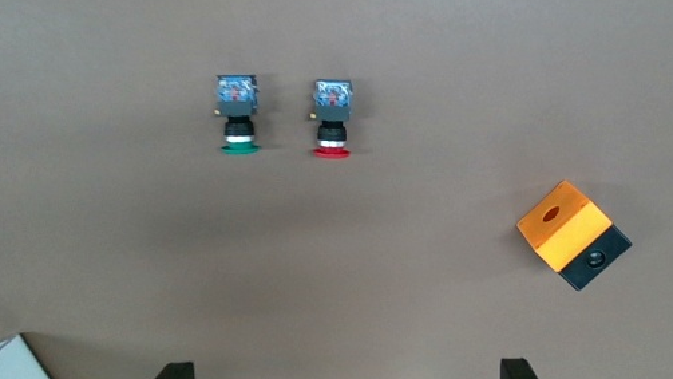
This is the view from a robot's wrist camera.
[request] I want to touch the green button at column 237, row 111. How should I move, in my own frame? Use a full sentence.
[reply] To bring the fingertips to the green button at column 237, row 111, the gripper must move 12.9 cm left, 8.6 cm up and 35.9 cm forward.
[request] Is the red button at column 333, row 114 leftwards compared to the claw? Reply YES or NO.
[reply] YES
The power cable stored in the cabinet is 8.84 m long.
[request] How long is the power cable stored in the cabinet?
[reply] The power cable is 8.84 m long.
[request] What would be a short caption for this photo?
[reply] Two push buttons and a yellow-and-black block
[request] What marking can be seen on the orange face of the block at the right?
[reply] A dark oval hole
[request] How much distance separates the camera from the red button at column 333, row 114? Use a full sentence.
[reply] The red button at column 333, row 114 is at a depth of 51.1 cm.
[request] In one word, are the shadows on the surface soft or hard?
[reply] Soft
